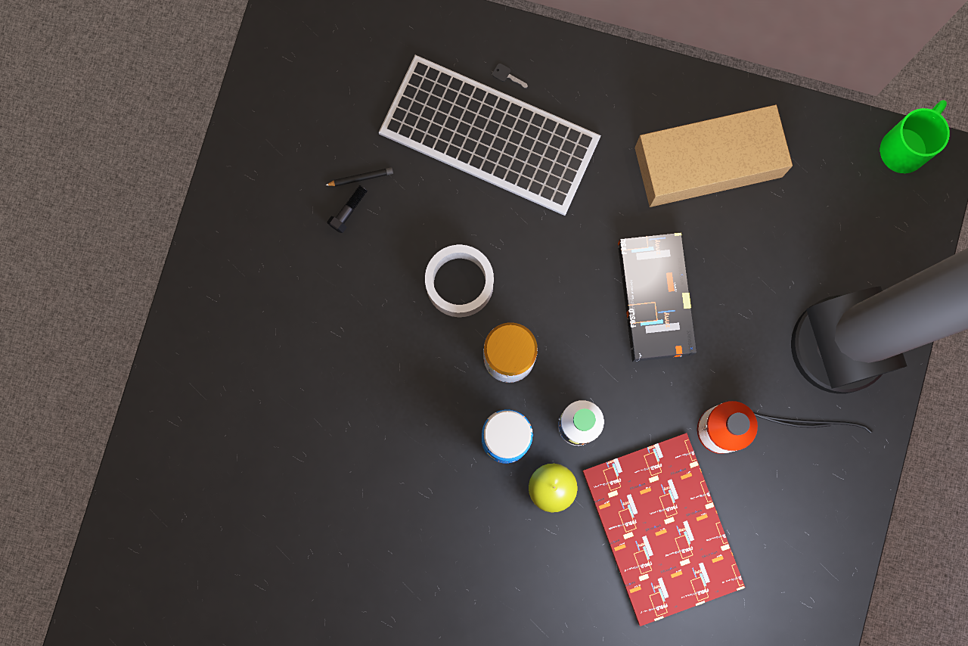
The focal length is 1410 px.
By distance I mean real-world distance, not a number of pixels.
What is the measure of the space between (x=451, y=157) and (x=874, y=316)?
66.3cm

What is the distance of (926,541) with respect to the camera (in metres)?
2.915

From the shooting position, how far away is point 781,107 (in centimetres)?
209.8

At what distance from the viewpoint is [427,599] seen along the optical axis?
200.2 centimetres

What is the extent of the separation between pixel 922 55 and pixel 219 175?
1693 mm

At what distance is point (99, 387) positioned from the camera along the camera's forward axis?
2.952 meters

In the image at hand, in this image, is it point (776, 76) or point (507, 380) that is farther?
point (776, 76)

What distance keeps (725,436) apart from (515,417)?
0.288 metres

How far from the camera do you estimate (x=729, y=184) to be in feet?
6.697

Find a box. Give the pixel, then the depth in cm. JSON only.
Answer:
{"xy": [656, 296], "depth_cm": 202.3}

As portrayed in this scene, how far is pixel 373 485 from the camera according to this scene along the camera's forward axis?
202.3 cm

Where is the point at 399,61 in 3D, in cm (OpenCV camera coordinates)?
(-12.6, -39.0, 210.6)

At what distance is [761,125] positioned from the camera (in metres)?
2.020

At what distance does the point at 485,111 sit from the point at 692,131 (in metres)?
0.305

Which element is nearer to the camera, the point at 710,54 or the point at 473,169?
the point at 473,169

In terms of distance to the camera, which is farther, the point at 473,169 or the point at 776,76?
the point at 776,76

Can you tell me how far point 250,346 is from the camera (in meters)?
2.049

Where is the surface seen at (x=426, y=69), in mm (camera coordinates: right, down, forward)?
(-85, -376, 2090)
